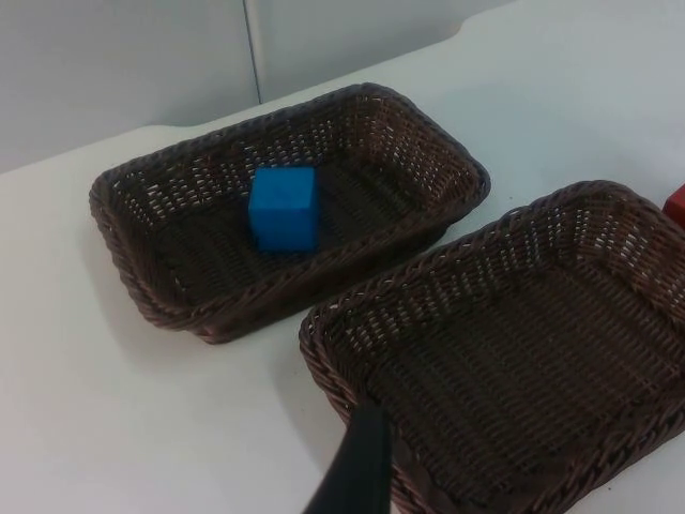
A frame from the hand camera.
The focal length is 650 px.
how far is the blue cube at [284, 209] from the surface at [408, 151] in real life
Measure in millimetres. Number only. 152
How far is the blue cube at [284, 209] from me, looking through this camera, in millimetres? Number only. 513
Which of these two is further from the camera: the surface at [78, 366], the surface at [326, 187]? surface at [326, 187]
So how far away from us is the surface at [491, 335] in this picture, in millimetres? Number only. 497
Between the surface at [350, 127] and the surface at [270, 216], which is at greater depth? surface at [350, 127]
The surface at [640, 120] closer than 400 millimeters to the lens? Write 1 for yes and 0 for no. 0
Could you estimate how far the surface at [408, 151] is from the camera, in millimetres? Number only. 603
